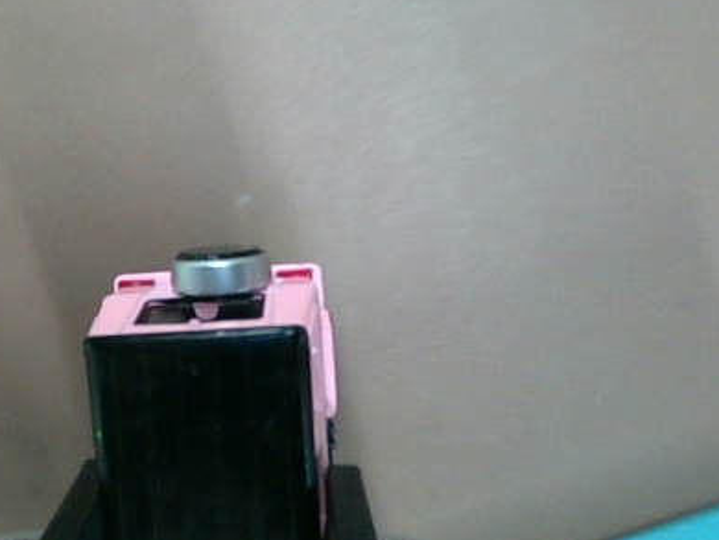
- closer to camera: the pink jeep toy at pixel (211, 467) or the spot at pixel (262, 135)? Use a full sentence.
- The pink jeep toy at pixel (211, 467) and the spot at pixel (262, 135) differ in depth, and the closer of them is the pink jeep toy at pixel (211, 467).
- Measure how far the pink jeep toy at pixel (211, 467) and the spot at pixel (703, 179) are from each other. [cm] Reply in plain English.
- Straight-line distance, the pink jeep toy at pixel (211, 467) to the spot at pixel (703, 179): 19.2 centimetres.
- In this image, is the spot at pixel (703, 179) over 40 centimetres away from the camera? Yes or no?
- No.
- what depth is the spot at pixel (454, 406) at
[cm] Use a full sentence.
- In this image, the depth of the spot at pixel (454, 406) is roughly 24.6 centimetres.
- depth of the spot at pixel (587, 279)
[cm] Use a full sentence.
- The camera is separated from the spot at pixel (587, 279) by 24.7 centimetres.
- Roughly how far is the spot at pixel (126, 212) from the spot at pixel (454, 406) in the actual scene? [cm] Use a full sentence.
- Between the spot at pixel (126, 212) and the spot at pixel (454, 406), the distance is 12.7 centimetres.
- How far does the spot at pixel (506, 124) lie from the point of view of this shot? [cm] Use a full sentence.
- In camera coordinates, the spot at pixel (506, 124) has a depth of 23.7 centimetres.
